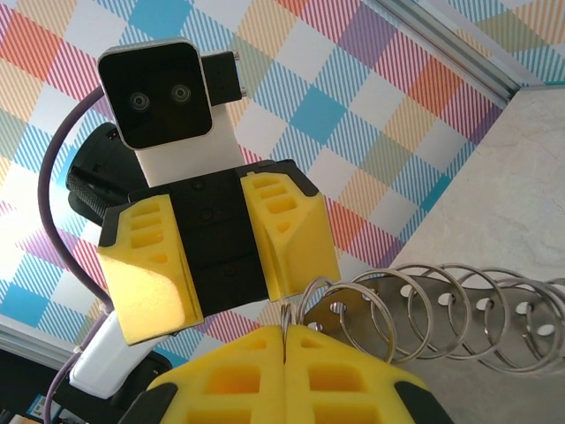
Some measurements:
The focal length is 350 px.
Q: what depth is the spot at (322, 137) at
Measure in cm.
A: I'd say 71.7 cm.
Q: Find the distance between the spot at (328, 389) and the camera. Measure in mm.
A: Somewhere near 72 mm.
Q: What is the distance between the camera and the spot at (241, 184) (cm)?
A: 15.2 cm or so.
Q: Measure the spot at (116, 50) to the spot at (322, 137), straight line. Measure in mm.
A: About 605 mm apart.
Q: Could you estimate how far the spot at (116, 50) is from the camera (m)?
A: 0.140 m from the camera.
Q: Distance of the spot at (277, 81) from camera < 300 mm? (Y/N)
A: N
